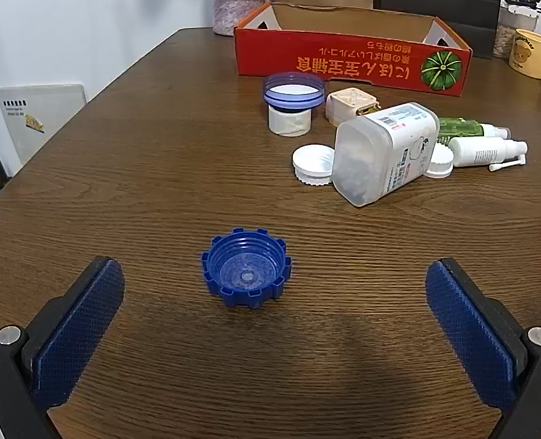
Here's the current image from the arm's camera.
camera depth of pixel <378, 185>: 0.25 m.
closer to camera (pixel <443, 216> vs pixel <37, 38>): Pixel <443, 216>.
measured depth of pixel <421, 406>: 0.16 m.
farther from lens, pixel <251, 148> or pixel <533, 309>: Pixel <251, 148>.
3D dist pixel <533, 309> to pixel <37, 38>: 1.17 m.
